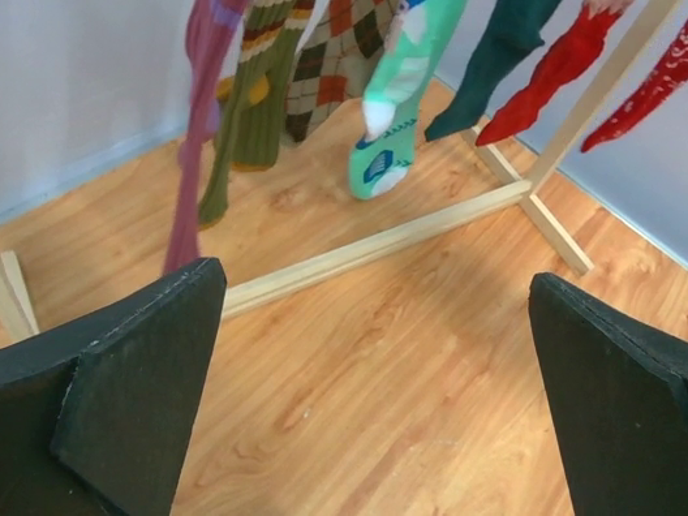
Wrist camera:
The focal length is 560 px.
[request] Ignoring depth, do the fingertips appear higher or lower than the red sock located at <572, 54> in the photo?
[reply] lower
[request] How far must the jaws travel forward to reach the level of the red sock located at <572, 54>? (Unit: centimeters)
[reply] 35.6 centimeters
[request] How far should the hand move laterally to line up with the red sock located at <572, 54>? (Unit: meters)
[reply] 0.171 meters to the right
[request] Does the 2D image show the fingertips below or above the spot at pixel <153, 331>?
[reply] above
